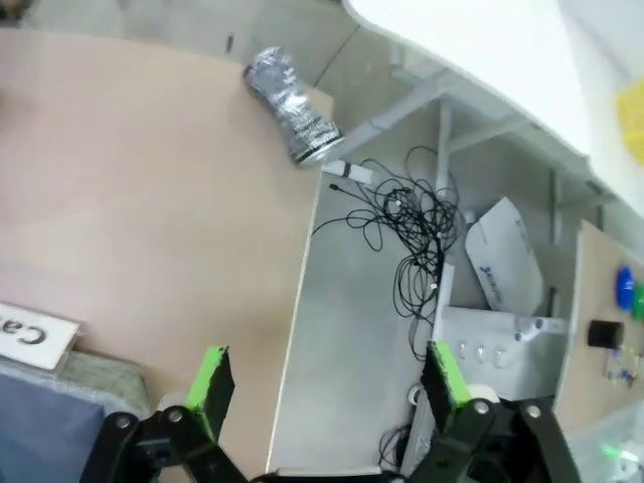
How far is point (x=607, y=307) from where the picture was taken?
About 86.7 cm.
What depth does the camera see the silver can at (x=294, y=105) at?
Its depth is about 31.1 cm.
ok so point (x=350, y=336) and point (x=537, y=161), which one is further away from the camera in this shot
Point (x=537, y=161) is further.
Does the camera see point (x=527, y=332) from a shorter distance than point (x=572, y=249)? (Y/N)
Y
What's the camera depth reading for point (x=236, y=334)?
About 32.2 cm from the camera.
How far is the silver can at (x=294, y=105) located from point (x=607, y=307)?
I get 110.8 cm.
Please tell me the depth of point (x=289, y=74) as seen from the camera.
Point (x=289, y=74) sits about 30.2 cm away.
